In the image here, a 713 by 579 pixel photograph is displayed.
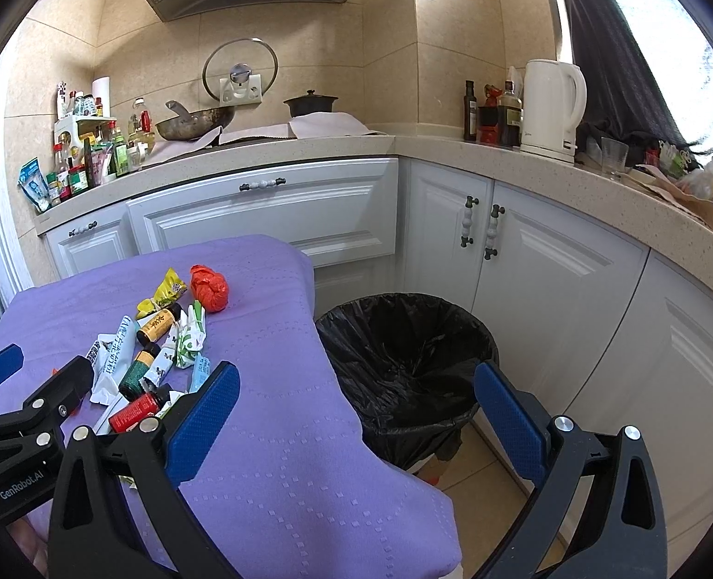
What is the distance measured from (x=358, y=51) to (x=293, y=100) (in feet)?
1.748

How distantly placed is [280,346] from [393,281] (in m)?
0.794

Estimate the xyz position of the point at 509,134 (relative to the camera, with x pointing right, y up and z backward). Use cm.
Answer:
(47.6, 48.0, -69.6)

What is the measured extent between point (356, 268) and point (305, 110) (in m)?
0.596

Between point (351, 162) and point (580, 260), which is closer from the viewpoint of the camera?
point (580, 260)

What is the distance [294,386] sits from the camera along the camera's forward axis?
223mm

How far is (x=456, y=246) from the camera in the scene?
66.0cm

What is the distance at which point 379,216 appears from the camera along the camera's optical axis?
83.2 centimetres

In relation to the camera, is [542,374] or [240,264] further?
[542,374]

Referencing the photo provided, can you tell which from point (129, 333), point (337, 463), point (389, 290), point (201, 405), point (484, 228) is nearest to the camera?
point (201, 405)

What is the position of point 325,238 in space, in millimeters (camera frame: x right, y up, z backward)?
(-89, 146, -807)

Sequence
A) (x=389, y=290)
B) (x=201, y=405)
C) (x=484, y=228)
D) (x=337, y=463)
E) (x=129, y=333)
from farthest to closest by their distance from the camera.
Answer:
(x=389, y=290), (x=484, y=228), (x=129, y=333), (x=337, y=463), (x=201, y=405)

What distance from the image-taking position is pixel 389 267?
985mm

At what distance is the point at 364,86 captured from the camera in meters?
1.096

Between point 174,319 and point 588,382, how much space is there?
25.02 inches

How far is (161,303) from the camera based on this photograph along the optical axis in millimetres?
314

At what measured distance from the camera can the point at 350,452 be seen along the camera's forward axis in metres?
0.172

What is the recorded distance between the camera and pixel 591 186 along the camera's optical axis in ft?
0.899

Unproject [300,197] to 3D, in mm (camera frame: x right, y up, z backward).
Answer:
(-148, 244, -718)

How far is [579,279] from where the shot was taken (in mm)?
357

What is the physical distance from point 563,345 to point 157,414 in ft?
1.899

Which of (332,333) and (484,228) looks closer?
(332,333)

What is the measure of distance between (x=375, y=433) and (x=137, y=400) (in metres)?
0.224
